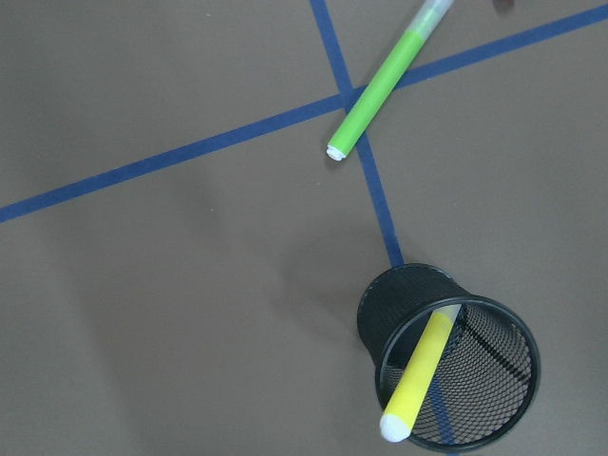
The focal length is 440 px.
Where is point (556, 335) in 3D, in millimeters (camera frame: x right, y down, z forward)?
(194, 81, 338)

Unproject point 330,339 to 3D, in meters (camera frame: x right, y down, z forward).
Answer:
(0.020, 0.083, 0.334)

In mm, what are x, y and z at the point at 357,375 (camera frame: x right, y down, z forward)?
(41, 112, 339)

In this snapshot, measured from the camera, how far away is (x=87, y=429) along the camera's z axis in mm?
340

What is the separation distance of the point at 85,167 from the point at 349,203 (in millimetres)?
189

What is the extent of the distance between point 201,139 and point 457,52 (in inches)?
7.38

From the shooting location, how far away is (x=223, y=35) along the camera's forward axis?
0.984ft

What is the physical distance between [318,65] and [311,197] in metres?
0.091

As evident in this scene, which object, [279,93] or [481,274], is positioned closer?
[279,93]

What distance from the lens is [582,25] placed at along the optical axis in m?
0.304

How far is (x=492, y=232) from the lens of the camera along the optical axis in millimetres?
324

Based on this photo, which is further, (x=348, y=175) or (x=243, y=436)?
(x=243, y=436)

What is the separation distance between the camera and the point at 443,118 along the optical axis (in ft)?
1.022

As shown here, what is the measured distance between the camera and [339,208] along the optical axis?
319 mm

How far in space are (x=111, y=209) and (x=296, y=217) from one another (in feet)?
0.435

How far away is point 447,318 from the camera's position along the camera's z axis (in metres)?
0.285

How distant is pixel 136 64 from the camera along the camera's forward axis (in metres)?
0.301

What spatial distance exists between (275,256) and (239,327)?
60mm

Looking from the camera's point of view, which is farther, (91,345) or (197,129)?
(91,345)

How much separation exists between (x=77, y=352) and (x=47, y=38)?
0.225 metres

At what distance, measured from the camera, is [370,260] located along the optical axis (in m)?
0.326
